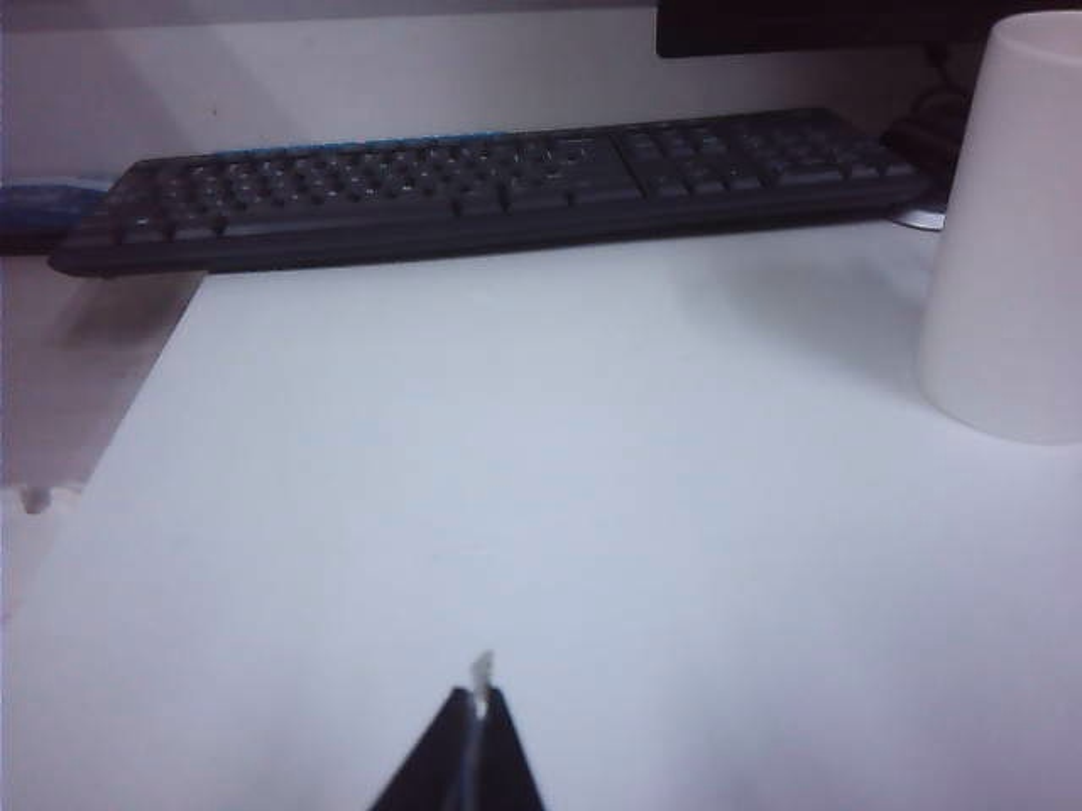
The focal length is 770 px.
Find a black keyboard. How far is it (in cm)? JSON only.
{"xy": [492, 185], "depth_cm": 40.7}
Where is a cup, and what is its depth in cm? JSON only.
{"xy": [1013, 237], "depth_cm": 23.5}
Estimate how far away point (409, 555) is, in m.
0.233
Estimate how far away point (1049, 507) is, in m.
0.243
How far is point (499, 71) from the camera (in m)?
0.558
